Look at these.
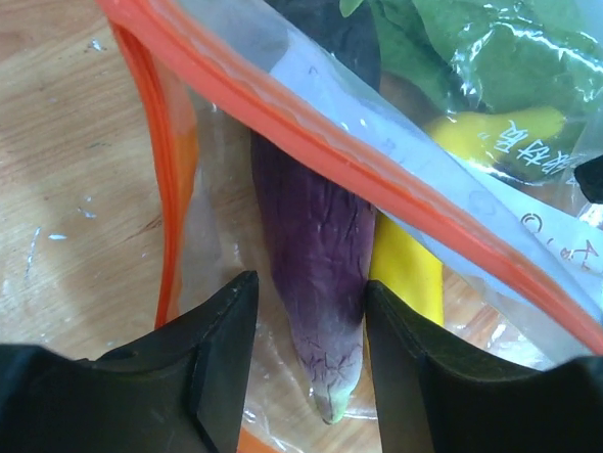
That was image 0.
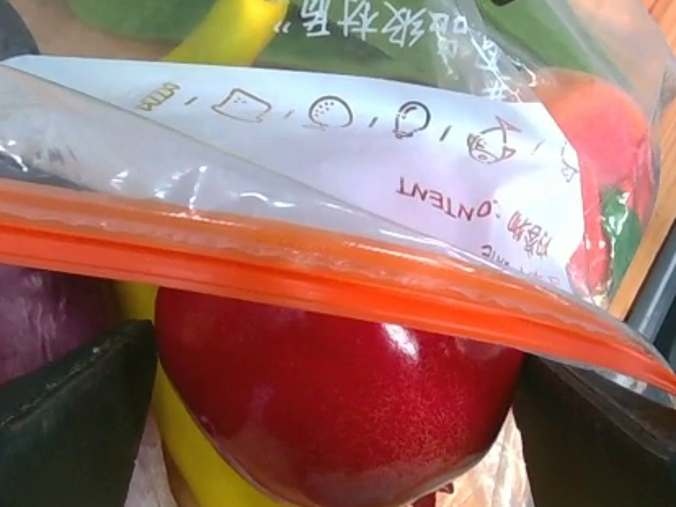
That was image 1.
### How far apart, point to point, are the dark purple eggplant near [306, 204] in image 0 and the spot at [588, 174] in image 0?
They're about 77 mm apart.

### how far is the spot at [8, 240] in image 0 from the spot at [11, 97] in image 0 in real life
Close to 40 mm.

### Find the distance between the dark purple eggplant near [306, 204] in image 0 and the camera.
The camera is 120 mm from the dark purple eggplant near [306, 204] in image 0.

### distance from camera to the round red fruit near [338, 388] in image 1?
Looks like 105 mm.

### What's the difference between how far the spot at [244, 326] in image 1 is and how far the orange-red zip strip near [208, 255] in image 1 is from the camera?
About 21 mm.

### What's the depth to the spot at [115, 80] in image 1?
Depth: 126 mm.

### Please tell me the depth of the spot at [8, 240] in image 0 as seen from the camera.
Depth: 115 mm.

